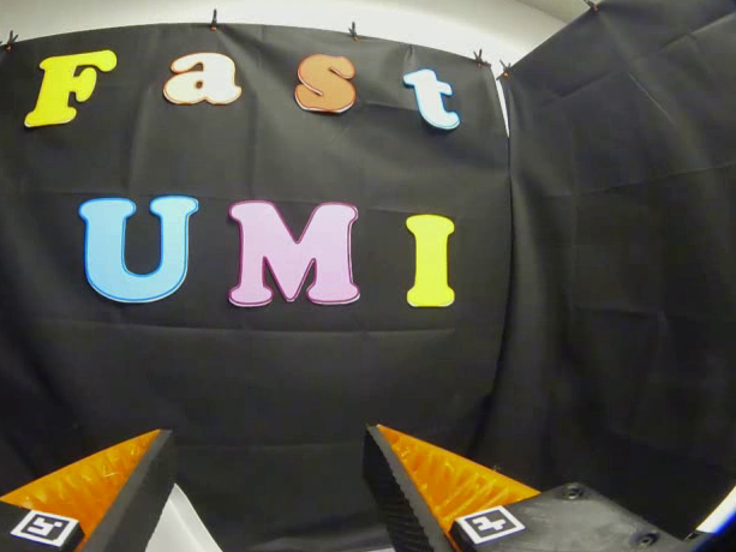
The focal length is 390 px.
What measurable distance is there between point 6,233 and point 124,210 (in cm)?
38.8

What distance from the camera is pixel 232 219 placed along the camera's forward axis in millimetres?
987

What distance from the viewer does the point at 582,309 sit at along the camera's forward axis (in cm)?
106.9

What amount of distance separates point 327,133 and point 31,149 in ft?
3.051

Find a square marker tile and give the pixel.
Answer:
(46, 527)

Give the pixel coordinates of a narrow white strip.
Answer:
(734, 503)

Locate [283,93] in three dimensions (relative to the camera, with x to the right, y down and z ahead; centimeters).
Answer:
(-23.4, -66.1, 109.3)

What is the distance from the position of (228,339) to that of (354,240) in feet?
1.523

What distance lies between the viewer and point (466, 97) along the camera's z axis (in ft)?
4.475

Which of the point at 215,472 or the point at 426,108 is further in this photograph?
the point at 426,108

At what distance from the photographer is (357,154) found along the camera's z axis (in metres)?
1.152

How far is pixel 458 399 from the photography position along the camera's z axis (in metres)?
1.209

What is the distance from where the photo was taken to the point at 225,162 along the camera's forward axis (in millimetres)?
1001

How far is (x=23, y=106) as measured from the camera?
0.789 metres

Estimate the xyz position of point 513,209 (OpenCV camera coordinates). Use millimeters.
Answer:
(541, -268, 1356)

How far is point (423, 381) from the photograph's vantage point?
1.153m

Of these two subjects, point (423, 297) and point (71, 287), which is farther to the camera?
point (423, 297)

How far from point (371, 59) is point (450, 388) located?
1.315 metres
